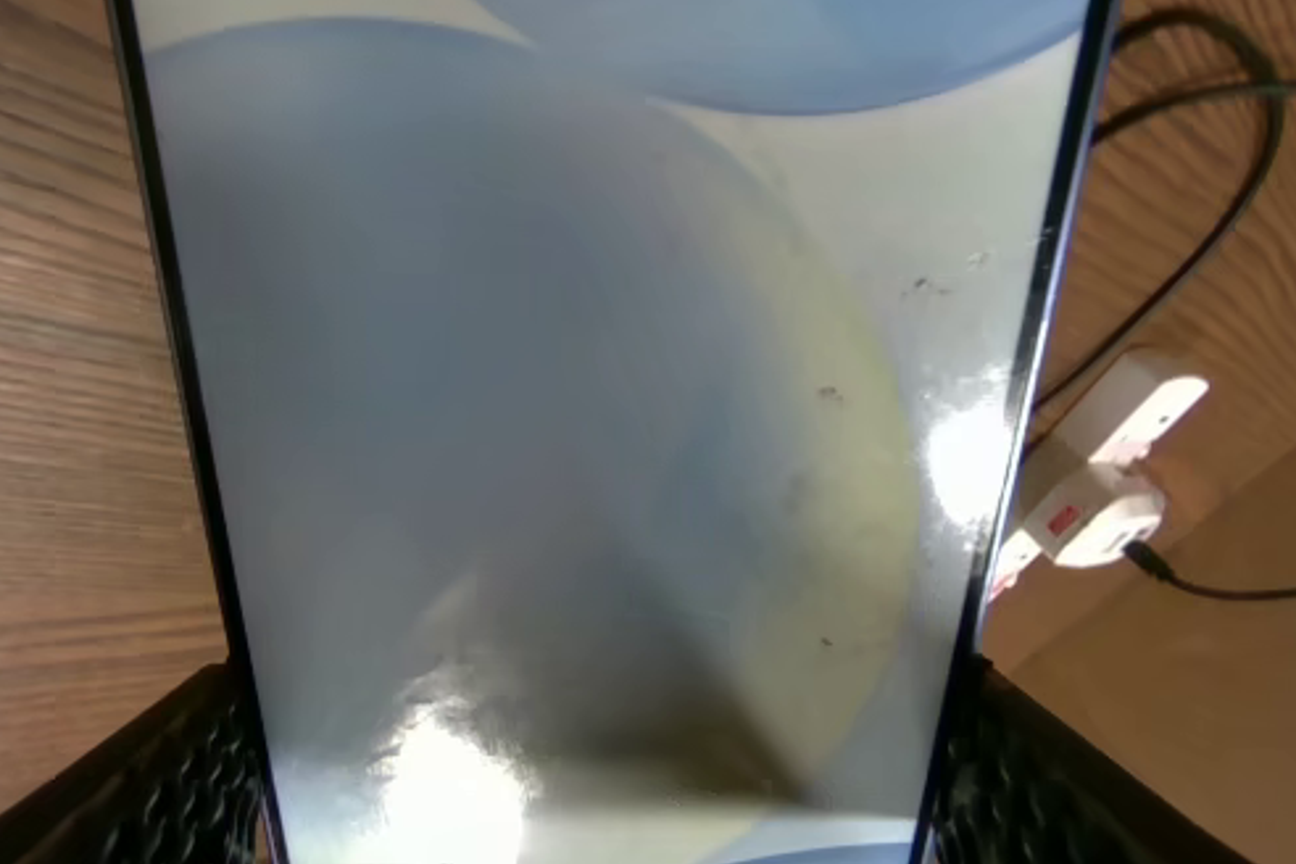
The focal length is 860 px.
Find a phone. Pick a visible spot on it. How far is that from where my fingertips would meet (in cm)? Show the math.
Where the fingertips would meet: at (554, 716), depth ≈ 9.5 cm
Phone: at (609, 198), depth ≈ 6.8 cm
Forward = object depth - fingertip depth = 6.8 - 9.5 = -2.7 cm
Right of the fingertips ≈ 0.5 cm
Down from the fingertips ≈ -5.1 cm
Total distance = √(forward² + right² + down²) = √((-2.7)² + 0.5² + (-5.1)²) = 5.8 cm
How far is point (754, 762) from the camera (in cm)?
9.0
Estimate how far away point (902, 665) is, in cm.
8.5
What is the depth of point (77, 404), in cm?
19.7
